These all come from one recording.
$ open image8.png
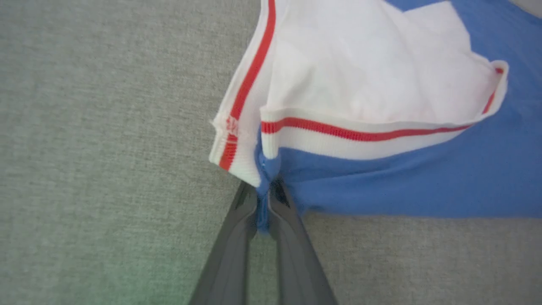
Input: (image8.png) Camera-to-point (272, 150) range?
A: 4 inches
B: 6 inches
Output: A: 4 inches
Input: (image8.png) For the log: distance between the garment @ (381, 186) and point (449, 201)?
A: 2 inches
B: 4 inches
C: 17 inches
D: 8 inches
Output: A: 2 inches
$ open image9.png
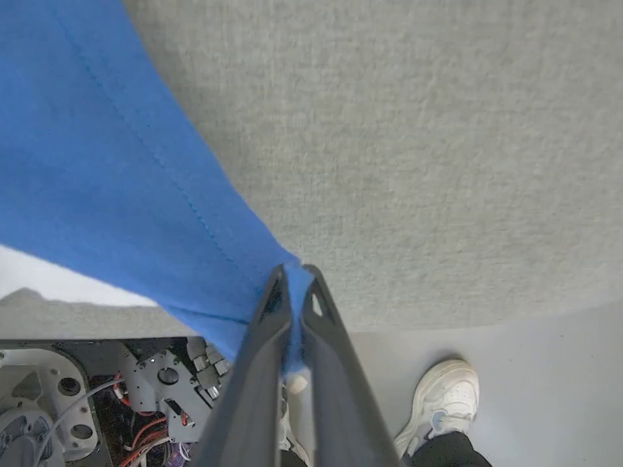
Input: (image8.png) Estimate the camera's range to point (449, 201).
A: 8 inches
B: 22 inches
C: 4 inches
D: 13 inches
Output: C: 4 inches
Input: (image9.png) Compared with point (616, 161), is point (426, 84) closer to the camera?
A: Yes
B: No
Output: A: Yes
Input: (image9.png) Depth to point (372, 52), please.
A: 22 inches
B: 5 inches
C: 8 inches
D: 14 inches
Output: B: 5 inches
